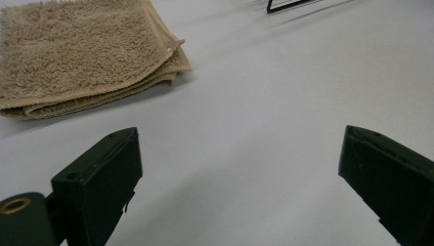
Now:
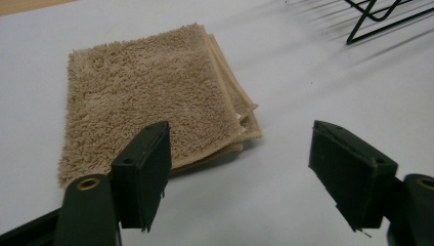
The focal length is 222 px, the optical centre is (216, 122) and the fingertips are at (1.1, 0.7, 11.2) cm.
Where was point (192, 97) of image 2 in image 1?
[129, 42]
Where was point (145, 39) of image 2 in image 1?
[84, 0]
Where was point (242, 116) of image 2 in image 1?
[171, 49]
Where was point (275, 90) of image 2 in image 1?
[207, 43]
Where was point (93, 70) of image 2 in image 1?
[28, 21]
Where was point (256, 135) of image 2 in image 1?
[186, 68]
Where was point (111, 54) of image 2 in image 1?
[47, 11]
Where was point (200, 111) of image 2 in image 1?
[136, 52]
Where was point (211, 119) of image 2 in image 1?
[145, 56]
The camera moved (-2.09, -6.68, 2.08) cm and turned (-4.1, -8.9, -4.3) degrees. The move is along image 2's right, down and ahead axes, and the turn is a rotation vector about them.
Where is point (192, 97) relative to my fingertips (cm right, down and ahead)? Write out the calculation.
Same point in image 1: (129, 42)
Lens distortion: small
Corrected for the turn = (129, 42) rotated by (4.1, 8.9, 4.3) degrees = (171, 23)
Parallax in y = 23 - 97 = -74 px
Pixels from centre = 23 - 122 = -99 px
Depth = (focal length * move down - pixels from centre * move ahead) / parallax = (222 * (-6.68) - (-99) * 2.08) / (-74) = (-1482.96 - (-205.92)) / (-74) = -1277.04 / (-74) = 17.3 cm
Right of the camera = (x - centre x) * depth / focal length = (192 - 216) * 17.3 / 222 = -1.9 cm
Down from the camera = (y - centre y) * depth / focal length = (97 - 122) * 17.3 / 222 = -1.9 cm
Offset = (right, down, depth) - fingertips = (-1.9, -1.9, 17.3) - (1.1, 0.7, 11.2) = (-3.0, -2.6, 6.1) cm
Between the fingers? no
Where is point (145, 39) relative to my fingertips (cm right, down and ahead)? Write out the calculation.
Same point in image 1: (84, 0)
Lens distortion: small
Corrected for the turn = (84, 0) rotated by (4.1, 8.9, 4.3) degrees = (132, -20)
Parallax in y = -20 - 39 = -59 px
Pixels from centre = -20 - 122 = -142 px
Depth = (focal length * move down - pixels from centre * move ahead) / parallax = (222 * (-6.68) - (-142) * 2.08) / (-59) = (-1482.96 - (-295.36)) / (-59) = -1187.6 / (-59) = 20.1 cm
Right of the camera = (x - centre x) * depth / focal length = (145 - 216) * 20.1 / 222 = -6.4 cm
Down from the camera = (y - centre y) * depth / focal length = (39 - 122) * 20.1 / 222 = -7.5 cm
Offset = (right, down, depth) - fingertips = (-6.4, -7.5, 20.1) - (1.1, 0.7, 11.2) = (-7.5, -8.2, 8.9) cm
Between the fingers? no
